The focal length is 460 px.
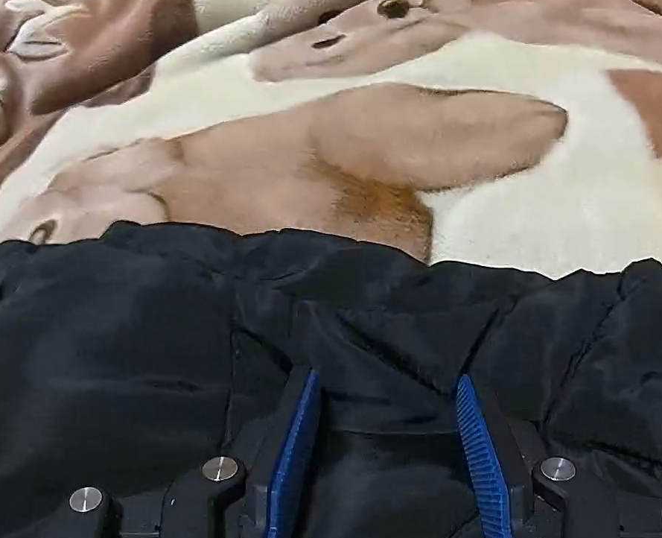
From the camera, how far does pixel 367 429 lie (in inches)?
4.58

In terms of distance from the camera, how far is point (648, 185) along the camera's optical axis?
0.610 ft

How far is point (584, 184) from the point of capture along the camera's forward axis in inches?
7.78

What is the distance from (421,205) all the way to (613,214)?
93 mm

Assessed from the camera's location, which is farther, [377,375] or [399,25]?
[399,25]

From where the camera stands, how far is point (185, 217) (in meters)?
0.26

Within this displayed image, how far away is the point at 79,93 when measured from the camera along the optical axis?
47.8cm

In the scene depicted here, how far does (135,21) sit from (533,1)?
44.0cm

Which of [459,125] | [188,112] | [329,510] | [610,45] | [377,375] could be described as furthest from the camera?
[188,112]

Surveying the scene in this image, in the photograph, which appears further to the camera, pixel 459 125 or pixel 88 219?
pixel 88 219

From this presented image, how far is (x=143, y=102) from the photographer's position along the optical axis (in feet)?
1.34

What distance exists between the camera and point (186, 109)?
37.1 cm

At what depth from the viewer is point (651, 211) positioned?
177 mm

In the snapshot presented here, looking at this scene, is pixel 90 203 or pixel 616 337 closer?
pixel 616 337

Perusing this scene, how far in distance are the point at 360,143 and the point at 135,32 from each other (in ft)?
1.23

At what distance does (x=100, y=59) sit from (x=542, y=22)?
1.580 feet

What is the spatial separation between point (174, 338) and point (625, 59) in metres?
0.35

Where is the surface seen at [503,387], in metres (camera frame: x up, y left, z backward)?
(-0.032, -0.045, -0.112)

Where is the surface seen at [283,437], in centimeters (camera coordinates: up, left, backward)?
(-3.5, 1.1, -9.2)

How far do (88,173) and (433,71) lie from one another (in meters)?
0.28

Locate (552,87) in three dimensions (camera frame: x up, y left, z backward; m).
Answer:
(0.119, -0.141, -0.256)

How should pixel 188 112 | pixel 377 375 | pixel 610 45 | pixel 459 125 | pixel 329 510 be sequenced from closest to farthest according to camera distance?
1. pixel 329 510
2. pixel 377 375
3. pixel 459 125
4. pixel 610 45
5. pixel 188 112

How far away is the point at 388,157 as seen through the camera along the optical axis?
24.3cm
